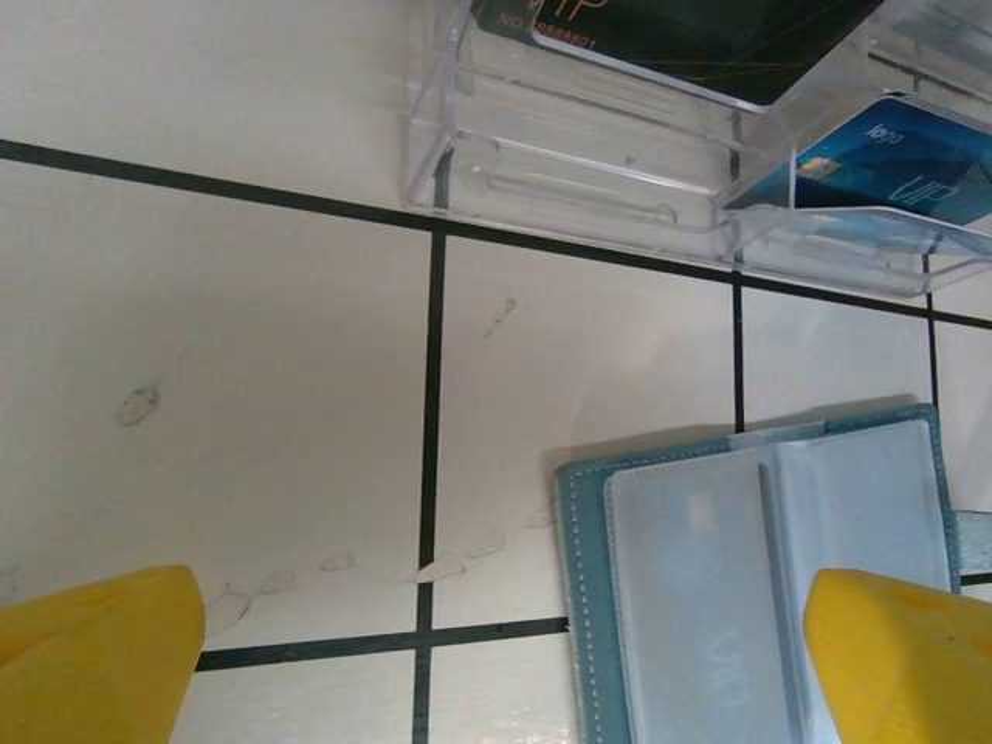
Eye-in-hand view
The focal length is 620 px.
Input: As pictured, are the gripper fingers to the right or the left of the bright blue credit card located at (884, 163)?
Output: left
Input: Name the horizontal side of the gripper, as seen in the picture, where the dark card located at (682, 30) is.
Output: right
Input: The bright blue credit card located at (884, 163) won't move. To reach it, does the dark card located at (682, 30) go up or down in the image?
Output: down
